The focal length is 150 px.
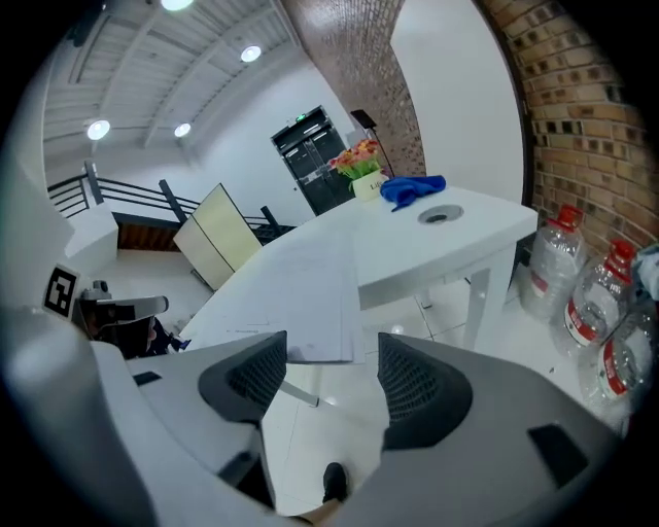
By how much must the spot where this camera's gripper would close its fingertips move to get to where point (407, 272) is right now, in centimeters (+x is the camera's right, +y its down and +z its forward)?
(8.6, -4.1, 4.2)

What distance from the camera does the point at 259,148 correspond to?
429.0 cm

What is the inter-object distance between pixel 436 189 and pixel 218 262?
3.387 metres

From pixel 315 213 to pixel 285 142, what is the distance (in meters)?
2.625

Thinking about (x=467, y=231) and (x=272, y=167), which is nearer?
(x=467, y=231)

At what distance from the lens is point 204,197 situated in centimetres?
442.9

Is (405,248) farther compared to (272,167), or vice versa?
(272,167)

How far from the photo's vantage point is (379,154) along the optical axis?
10.341 ft

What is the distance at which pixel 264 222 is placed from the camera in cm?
525.8

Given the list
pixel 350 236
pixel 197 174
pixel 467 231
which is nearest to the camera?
pixel 467 231

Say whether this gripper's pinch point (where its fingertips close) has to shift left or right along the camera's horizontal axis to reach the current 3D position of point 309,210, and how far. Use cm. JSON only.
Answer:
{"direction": "left", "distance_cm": 73.3}

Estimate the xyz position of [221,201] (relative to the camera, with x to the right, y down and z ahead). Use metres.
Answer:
(-1.724, -0.944, 2.099)

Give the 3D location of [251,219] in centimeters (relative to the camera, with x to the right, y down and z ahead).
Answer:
(-286.8, -148.9, 524.7)

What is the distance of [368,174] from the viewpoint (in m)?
0.457

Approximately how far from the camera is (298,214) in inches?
214.96

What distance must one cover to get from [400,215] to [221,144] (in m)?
6.890

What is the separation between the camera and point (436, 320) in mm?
795

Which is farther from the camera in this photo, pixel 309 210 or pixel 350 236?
pixel 309 210

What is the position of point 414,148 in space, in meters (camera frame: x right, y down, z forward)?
(1.031, -1.368, 1.522)

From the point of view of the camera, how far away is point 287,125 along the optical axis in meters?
3.915

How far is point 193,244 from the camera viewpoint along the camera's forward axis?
2.479m

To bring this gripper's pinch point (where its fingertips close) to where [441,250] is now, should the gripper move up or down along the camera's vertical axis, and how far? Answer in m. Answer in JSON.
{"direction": "up", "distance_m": 0.063}

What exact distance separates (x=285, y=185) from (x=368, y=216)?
5.471 metres

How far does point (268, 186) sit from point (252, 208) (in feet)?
3.338

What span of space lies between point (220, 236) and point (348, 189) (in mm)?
4117

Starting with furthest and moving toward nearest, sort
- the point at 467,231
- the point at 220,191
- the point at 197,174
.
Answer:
the point at 197,174 > the point at 220,191 > the point at 467,231

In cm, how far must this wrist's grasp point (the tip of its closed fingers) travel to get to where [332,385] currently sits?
92.2
